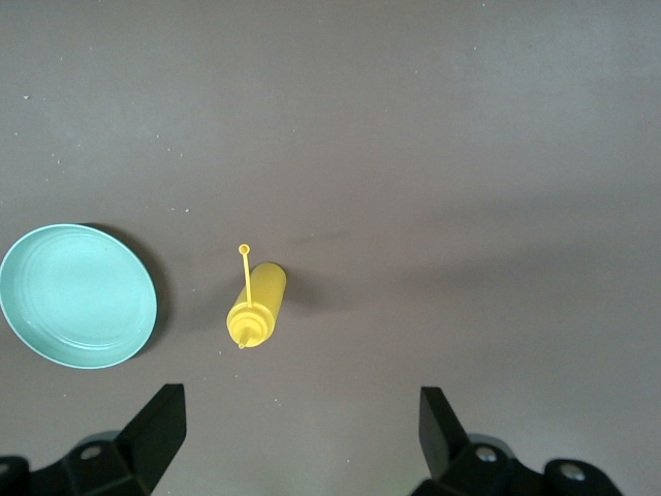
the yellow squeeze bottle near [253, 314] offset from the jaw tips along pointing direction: 22.0 centimetres
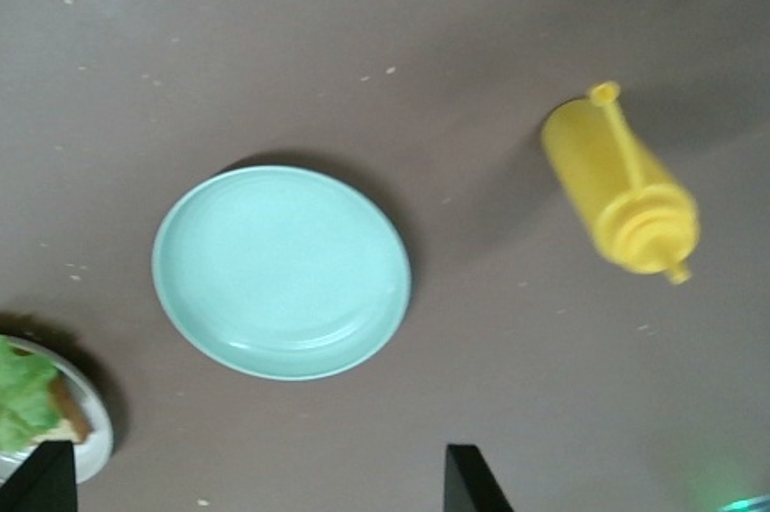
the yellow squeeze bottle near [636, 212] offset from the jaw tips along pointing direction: 14.8 centimetres
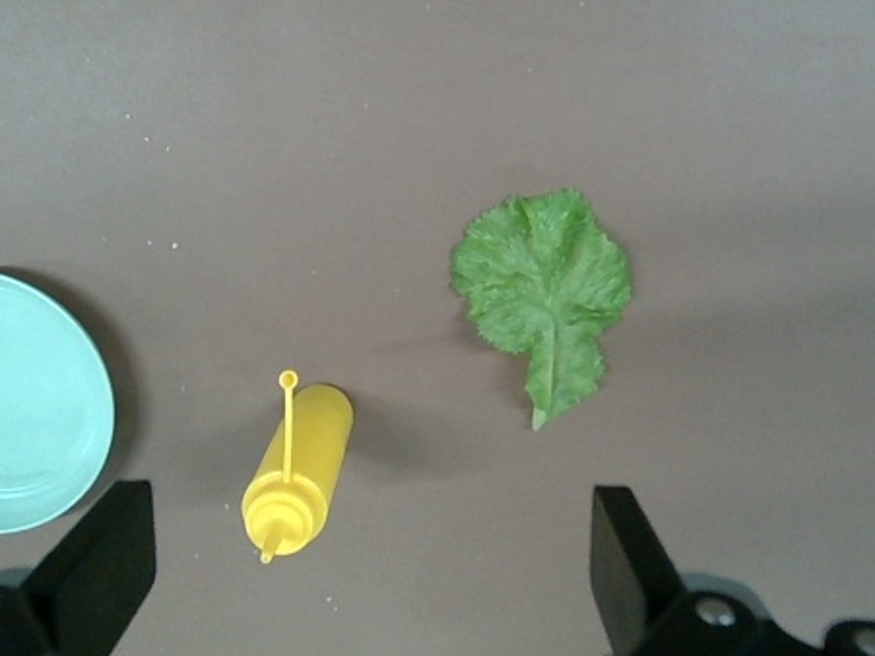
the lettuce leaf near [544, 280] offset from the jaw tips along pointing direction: 35.3 centimetres
